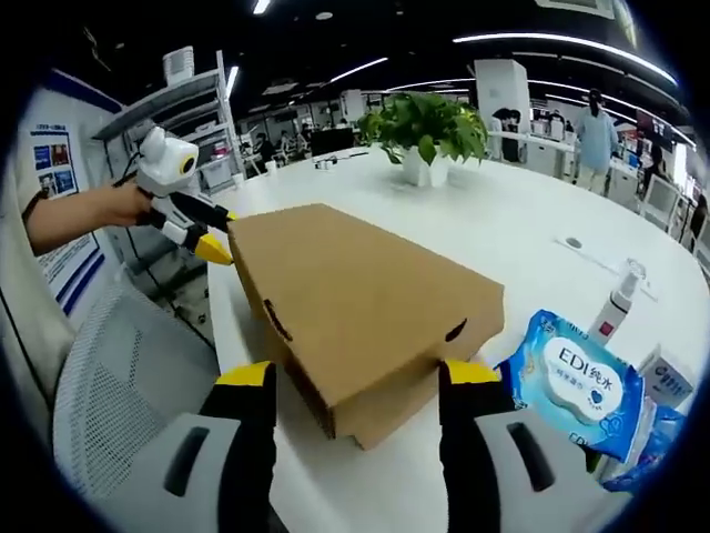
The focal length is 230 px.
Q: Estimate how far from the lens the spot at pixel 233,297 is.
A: 351 mm
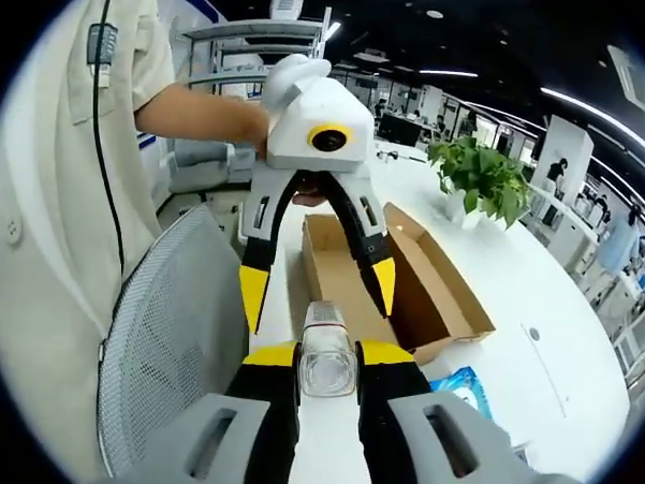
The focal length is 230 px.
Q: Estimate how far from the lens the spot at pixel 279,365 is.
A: 84 mm
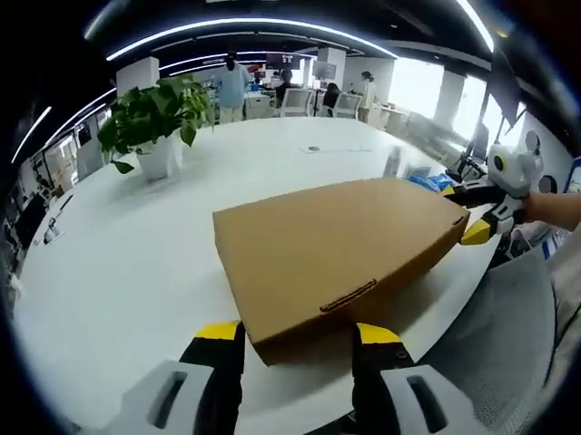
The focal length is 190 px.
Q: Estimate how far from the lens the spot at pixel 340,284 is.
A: 103 mm
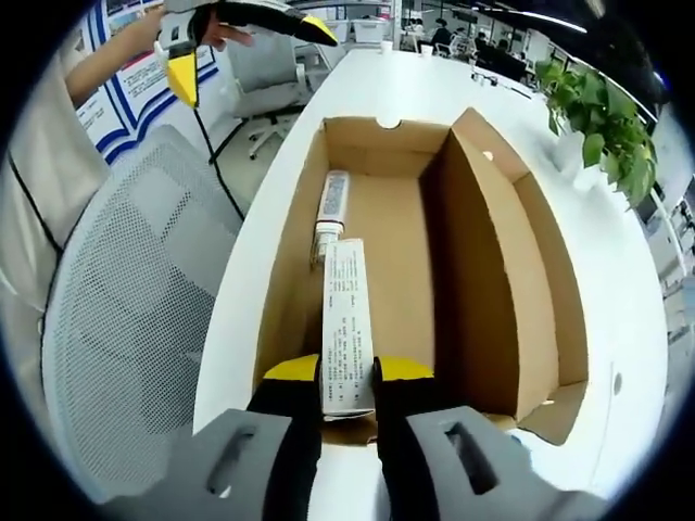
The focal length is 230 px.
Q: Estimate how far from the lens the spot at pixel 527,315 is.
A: 122 mm
